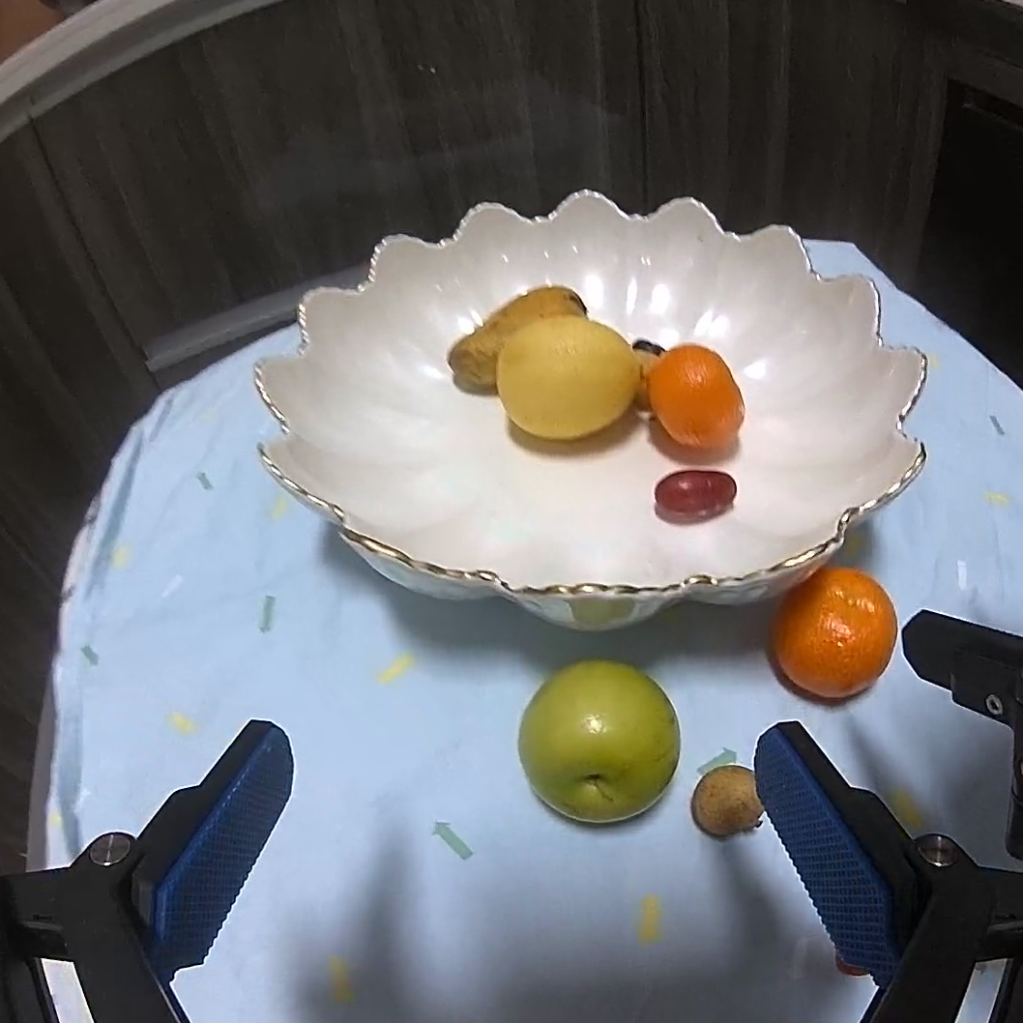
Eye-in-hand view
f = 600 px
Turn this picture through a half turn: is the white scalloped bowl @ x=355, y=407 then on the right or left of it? right
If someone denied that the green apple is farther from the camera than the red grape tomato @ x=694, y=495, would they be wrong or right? right
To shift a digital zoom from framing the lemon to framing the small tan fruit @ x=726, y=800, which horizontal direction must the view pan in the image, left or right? right
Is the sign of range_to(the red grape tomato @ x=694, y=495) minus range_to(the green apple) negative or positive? positive
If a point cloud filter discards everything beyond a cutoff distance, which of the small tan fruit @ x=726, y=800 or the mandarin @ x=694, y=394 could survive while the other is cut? the small tan fruit
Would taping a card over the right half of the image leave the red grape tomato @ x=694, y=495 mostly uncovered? no
